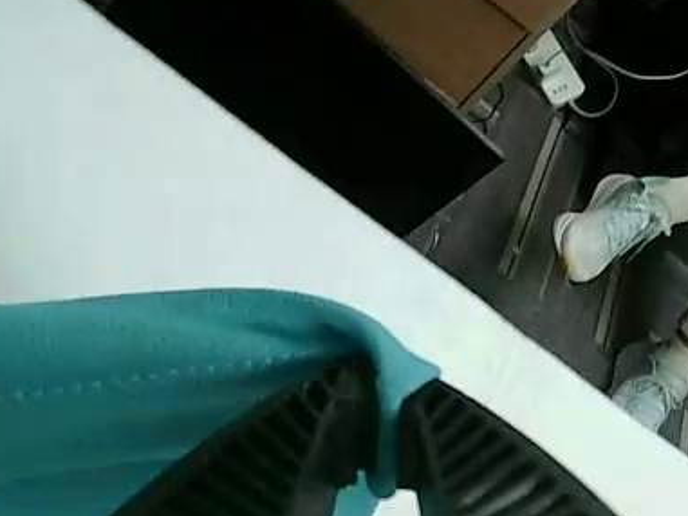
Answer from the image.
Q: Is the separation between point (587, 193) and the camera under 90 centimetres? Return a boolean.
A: false
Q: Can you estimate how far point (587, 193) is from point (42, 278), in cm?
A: 145.1
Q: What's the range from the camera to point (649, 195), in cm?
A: 126.0
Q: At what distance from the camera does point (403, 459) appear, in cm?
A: 12.8
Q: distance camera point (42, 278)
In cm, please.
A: 32.7
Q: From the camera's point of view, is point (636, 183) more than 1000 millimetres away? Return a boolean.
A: true
